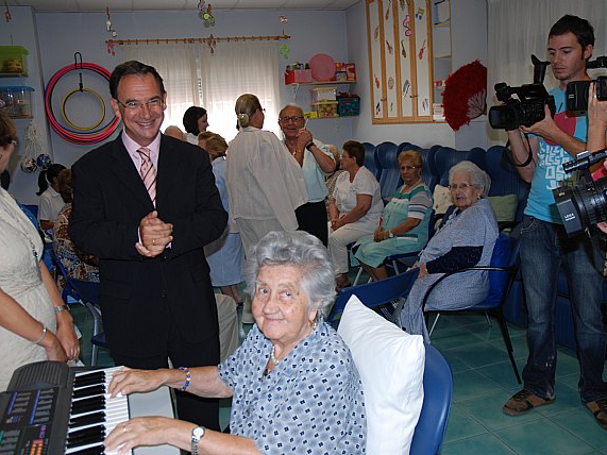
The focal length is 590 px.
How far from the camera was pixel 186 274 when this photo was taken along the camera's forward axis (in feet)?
6.60

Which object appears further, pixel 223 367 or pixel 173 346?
pixel 173 346

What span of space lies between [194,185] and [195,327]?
1.63ft

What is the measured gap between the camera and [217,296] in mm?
2768

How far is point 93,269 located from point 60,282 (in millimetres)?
967

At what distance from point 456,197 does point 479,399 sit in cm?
111

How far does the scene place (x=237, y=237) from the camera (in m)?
4.20

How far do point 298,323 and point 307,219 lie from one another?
8.74 ft

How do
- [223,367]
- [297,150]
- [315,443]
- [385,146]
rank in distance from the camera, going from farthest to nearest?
[385,146], [297,150], [223,367], [315,443]

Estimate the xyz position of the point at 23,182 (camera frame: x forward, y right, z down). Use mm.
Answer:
(7025, -3375, -545)

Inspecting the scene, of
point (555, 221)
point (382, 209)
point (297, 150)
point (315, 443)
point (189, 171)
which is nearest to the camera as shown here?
point (315, 443)

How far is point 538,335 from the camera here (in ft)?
8.94

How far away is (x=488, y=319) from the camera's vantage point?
3955 mm

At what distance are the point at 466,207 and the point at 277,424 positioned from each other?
2321mm

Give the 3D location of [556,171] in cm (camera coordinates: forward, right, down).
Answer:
(250, 107, -24)

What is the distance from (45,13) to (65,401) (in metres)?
6.95

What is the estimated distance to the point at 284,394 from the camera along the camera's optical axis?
1.36 metres

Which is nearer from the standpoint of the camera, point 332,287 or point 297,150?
point 332,287

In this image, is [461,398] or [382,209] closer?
[461,398]

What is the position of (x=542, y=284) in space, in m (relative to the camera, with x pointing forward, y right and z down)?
(2.66, 1.08, 0.26)

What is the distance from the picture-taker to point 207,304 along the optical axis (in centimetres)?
207

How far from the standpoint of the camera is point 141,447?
4.27 ft

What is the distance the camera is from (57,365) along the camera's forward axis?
160 cm
